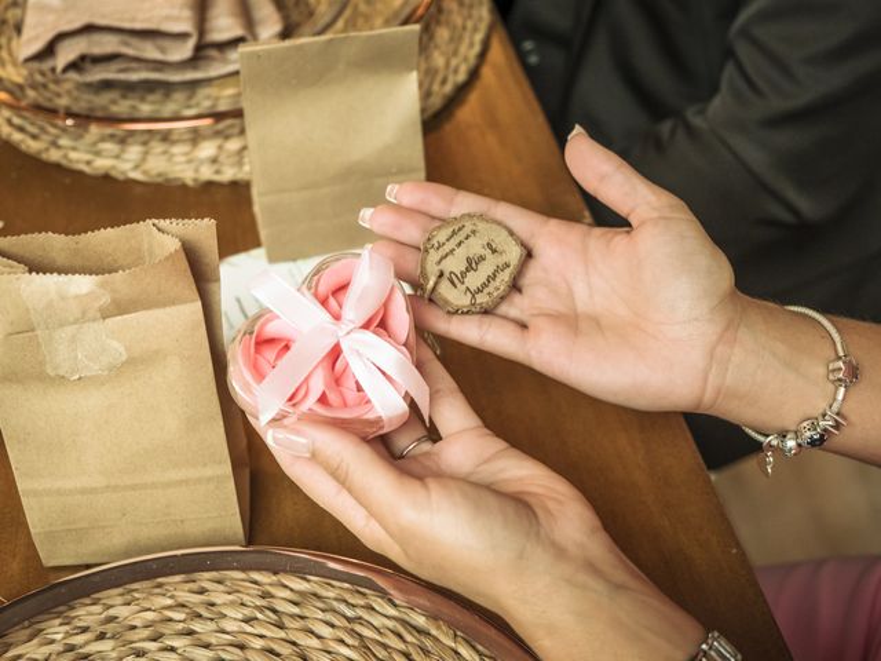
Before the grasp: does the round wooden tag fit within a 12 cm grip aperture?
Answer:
Yes
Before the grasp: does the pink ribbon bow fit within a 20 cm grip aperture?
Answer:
Yes
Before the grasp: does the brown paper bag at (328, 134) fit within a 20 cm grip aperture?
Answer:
Yes
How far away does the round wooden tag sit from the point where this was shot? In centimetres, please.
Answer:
66.1 cm
